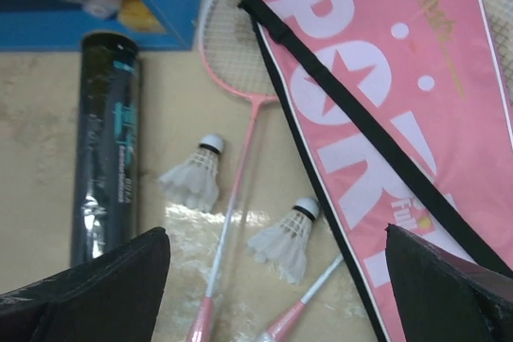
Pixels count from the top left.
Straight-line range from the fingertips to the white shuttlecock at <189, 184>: 24.2 cm.
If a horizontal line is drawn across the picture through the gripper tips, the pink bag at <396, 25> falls above it.
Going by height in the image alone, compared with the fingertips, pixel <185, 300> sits lower.
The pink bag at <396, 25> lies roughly 32.3 cm from the fingertips.
